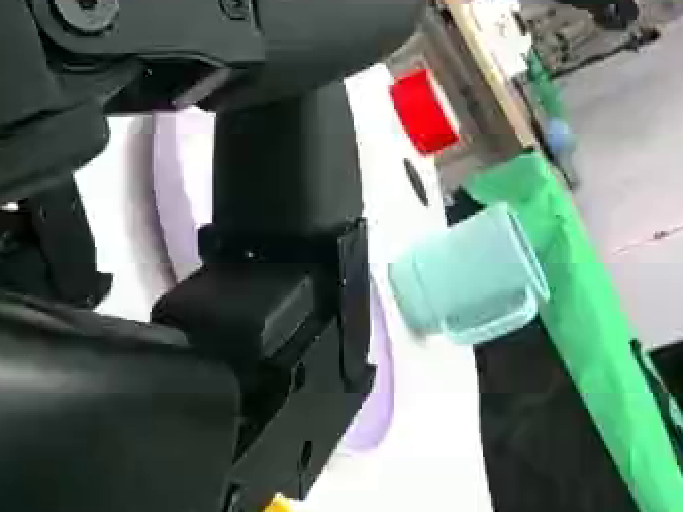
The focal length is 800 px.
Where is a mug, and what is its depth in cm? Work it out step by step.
Location: (471, 284)
Endpoints: (404, 317), (532, 253)
Apparent span = √((532 - 404)² + (317 - 253)²) = 143 px
True span ≈ 9.9 cm
Distance from the camera = focal length × true span / apparent span = 800 × 9.9 / 143 = 55.4 cm
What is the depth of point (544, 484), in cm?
84.1
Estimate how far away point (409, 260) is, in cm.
58.5
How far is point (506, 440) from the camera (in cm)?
89.9
